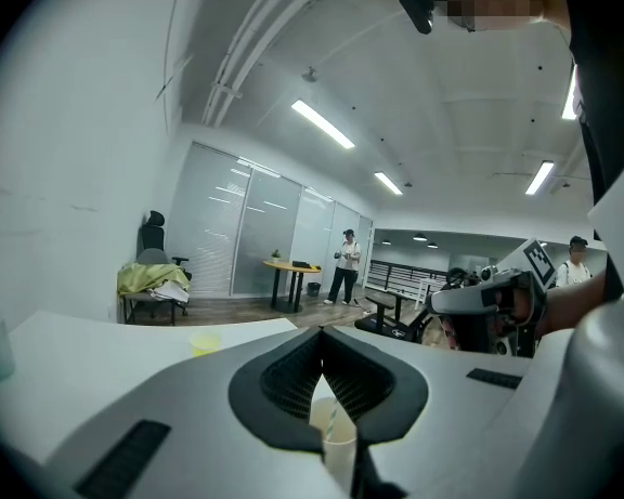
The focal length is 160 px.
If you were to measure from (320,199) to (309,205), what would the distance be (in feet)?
1.087

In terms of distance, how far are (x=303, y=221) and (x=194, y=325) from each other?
2.452 metres

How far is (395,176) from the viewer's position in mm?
3746

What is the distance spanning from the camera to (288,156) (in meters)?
2.796

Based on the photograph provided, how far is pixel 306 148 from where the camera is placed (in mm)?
2988

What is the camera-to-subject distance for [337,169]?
3.631 metres

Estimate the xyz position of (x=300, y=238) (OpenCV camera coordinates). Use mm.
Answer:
(-222, -211, 3167)

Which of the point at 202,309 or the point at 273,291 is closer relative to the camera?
the point at 202,309

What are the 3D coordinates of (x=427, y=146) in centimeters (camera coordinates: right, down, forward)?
(233.8, -211.2, 257.3)

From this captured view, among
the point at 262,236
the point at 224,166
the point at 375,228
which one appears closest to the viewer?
the point at 224,166

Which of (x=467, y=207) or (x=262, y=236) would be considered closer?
(x=262, y=236)

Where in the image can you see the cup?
[340, 443]

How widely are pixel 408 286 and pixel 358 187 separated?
3.452 metres

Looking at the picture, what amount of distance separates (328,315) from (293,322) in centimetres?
64.8

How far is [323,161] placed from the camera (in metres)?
3.323

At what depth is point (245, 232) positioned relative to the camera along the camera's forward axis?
8.113 feet

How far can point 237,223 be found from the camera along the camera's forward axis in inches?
93.91

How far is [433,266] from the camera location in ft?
15.863
